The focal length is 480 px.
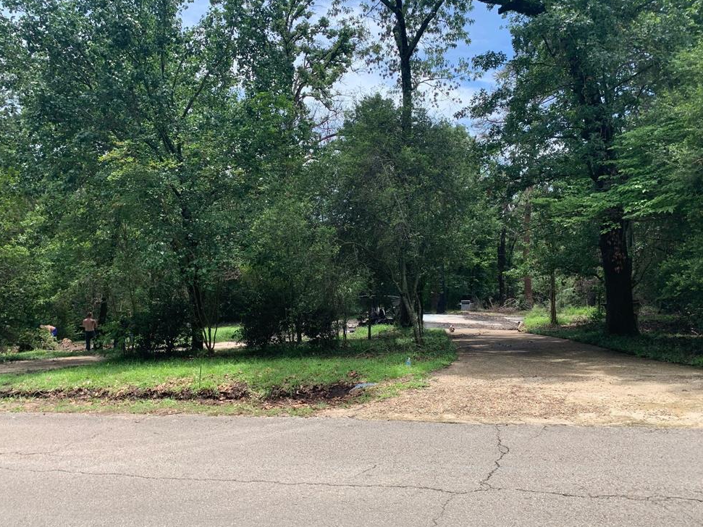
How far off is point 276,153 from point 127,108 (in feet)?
14.1

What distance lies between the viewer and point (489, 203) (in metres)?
17.2

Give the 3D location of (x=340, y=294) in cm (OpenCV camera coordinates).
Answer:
(-29, 82, 1278)

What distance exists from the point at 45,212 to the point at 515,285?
1659 inches

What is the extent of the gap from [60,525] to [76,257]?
521 inches

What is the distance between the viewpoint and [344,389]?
890 centimetres

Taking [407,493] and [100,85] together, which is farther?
[100,85]

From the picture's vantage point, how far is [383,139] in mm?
12209

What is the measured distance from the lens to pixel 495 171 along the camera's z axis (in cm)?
1684

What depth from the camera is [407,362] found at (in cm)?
1065

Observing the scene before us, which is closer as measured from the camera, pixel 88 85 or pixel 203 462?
pixel 203 462

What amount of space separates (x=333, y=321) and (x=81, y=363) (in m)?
7.43

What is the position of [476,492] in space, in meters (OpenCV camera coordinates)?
(1.10, 2.02, 4.26)

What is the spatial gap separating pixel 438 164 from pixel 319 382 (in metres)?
6.62

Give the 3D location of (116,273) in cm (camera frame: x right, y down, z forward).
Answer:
(-676, 31, 1383)

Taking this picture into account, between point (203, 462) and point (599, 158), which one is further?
point (599, 158)

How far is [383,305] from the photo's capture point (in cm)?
1572

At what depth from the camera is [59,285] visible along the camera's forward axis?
17.7 m

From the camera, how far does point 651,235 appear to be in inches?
595

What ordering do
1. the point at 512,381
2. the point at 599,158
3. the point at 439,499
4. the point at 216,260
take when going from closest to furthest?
the point at 439,499
the point at 512,381
the point at 216,260
the point at 599,158

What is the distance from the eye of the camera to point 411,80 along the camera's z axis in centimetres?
2150

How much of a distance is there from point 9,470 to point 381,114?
34.3 feet

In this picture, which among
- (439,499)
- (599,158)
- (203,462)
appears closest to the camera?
(439,499)
